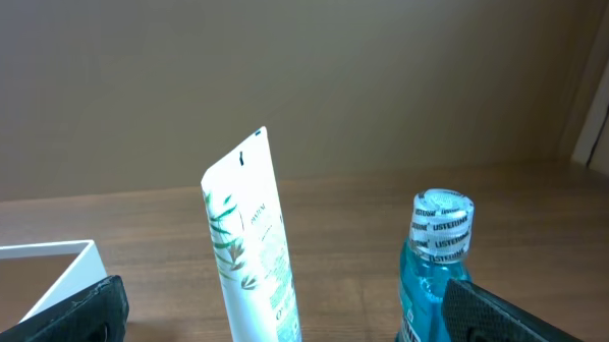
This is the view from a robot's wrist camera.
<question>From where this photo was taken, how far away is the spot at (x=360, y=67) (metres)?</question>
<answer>0.56 metres</answer>
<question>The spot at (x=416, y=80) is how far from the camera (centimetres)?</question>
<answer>58 centimetres</answer>
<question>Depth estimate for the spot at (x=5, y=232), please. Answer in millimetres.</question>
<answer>513 millimetres</answer>
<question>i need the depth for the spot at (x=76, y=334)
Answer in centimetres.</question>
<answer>7 centimetres</answer>
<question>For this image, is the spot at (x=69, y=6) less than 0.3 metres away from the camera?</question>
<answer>No</answer>
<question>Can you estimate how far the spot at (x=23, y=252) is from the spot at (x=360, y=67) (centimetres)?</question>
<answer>51 centimetres</answer>
